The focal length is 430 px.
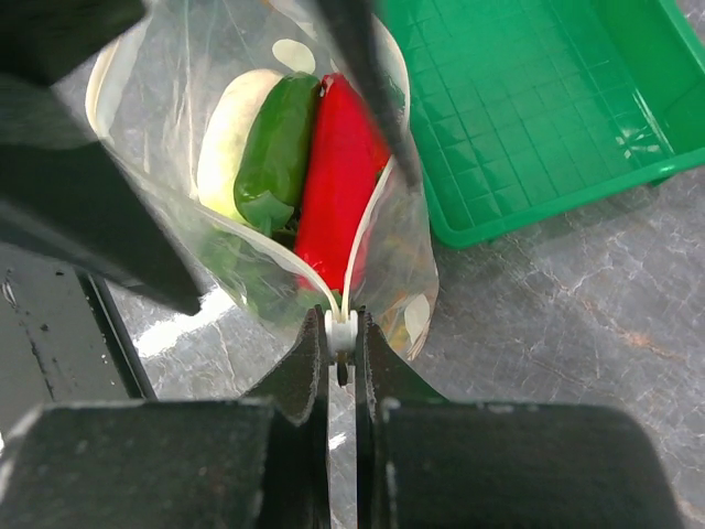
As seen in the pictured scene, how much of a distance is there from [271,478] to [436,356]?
331 millimetres

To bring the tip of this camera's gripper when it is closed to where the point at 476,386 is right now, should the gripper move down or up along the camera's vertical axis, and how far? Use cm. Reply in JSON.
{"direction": "down", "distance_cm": 7.7}

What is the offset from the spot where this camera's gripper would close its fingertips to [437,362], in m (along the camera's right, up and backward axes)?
(0.074, -0.059, -0.207)

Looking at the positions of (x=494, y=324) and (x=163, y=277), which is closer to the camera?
(x=163, y=277)

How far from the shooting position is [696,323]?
34.5 cm

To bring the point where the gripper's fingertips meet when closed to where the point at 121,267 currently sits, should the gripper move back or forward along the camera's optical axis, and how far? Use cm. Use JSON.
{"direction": "back", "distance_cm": 4.0}

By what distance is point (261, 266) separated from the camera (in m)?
0.175

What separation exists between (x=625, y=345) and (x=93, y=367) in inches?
17.85

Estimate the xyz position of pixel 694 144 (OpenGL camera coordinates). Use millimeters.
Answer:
(282, 99, -350)

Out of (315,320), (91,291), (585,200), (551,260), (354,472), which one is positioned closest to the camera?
(315,320)

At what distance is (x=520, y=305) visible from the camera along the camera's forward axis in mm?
360

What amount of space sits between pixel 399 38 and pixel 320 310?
376mm

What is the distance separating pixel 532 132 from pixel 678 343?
21.3 cm

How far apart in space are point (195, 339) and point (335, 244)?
256 mm

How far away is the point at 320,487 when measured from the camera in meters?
0.063

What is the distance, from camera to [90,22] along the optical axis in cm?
11.3

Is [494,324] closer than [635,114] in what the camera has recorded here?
Yes

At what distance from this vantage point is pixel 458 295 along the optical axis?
366mm

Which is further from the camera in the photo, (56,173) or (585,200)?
(585,200)

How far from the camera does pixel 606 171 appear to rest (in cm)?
37.5

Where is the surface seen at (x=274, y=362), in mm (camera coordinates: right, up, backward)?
(-64, -82, -368)

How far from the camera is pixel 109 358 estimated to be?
0.381 metres

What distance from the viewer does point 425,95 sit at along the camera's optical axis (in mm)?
408

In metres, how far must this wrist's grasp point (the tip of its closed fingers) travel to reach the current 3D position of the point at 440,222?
0.187

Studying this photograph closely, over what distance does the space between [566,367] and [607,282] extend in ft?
0.263

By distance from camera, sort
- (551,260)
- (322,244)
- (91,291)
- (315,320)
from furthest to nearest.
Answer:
1. (91,291)
2. (551,260)
3. (322,244)
4. (315,320)

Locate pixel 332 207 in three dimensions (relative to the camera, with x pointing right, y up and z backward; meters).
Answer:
(-0.007, 0.024, -0.177)
